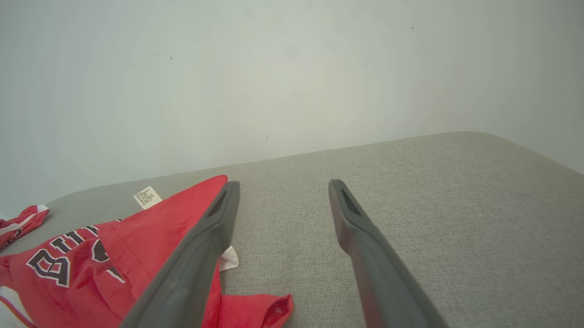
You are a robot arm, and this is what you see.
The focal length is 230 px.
Query: Check whether the distance from the camera to the spot at column 205, row 254 is below 0.05 m. True or false?
Result: False
Query: Tell me the distance from the viewpoint to the spot at column 119, row 166. Roughly is fine.
Result: I'd estimate 0.70 m.
Query: The spot at column 94, row 115 and the spot at column 205, row 254: distance? Roughly is fine.
Result: They're about 0.81 m apart.
Query: Can you estimate how far the spot at column 512, row 79 is from the spot at column 196, row 46? Roughly is fine.
Result: approx 0.78 m
Query: Compare the depth of the spot at column 94, row 115 and the spot at column 512, row 79. Which is farther?
Result: The spot at column 94, row 115 is more distant.
